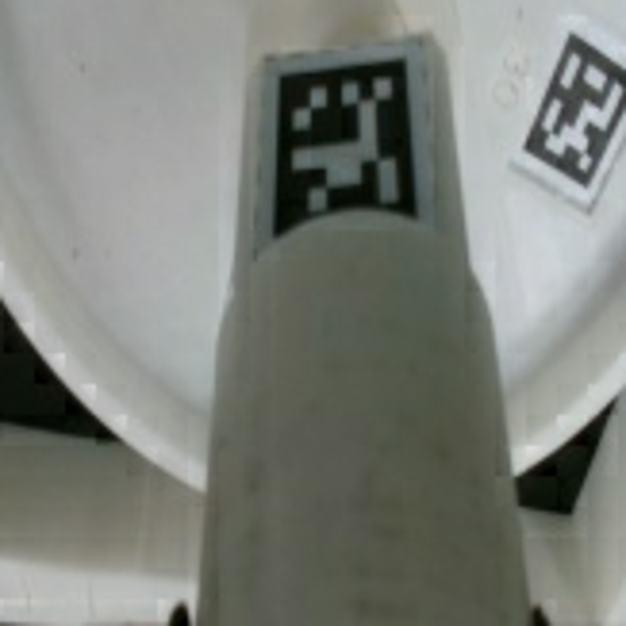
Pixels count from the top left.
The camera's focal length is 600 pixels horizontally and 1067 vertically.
* **the spot at (516,186) depth:** 6.4 inches
* **depth to the spot at (224,136):** 6.2 inches
* **the spot at (516,40) to the spot at (86,455) straight line:** 6.0 inches
* **closer to camera (the spot at (516,40) vs the spot at (86,455)):** The spot at (516,40)
* **the spot at (562,36) depth estimate:** 5.7 inches
* **deeper of the spot at (1,159) and the spot at (170,412):** The spot at (170,412)
* **measured distance the spot at (170,412) to the spot at (1,159):** 2.5 inches
